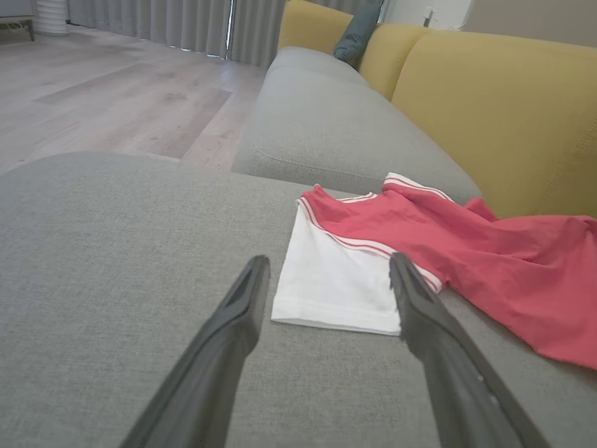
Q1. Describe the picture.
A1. A red and white garment lies on a grey sofa with yellow back cushions, with two dark gripper fingers in front and a pale wood-look floor behind.

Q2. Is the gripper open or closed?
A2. The gripper is open.

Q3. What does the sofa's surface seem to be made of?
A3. Woven fabric

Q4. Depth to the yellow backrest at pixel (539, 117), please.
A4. The camera is 23.3 inches from the yellow backrest at pixel (539, 117).

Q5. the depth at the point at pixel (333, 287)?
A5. The depth is 9.3 inches.

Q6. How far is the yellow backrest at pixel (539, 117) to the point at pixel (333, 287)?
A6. Best guess: 25.8 inches.

